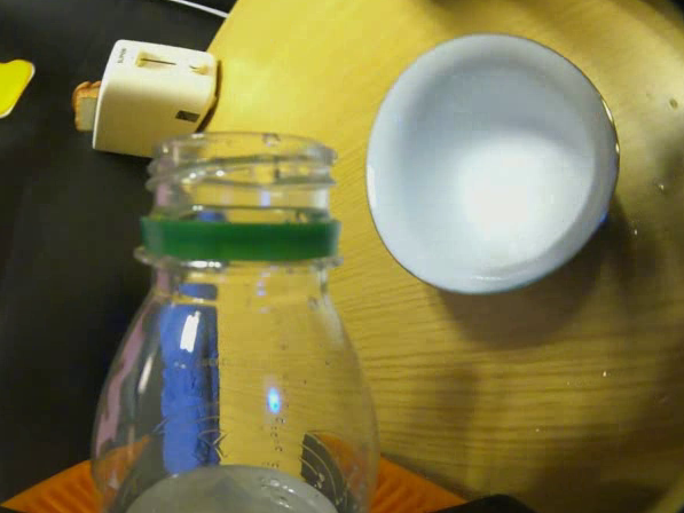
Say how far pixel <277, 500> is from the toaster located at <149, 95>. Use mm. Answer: 501 millimetres.
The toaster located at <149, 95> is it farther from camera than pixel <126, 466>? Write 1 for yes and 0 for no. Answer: 1
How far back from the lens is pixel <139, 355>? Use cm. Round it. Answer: 7 centimetres.
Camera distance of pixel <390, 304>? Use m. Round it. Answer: 0.20 metres.
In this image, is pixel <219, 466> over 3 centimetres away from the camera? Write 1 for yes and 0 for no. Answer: 1
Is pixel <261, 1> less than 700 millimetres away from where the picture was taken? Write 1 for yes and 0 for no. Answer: 1
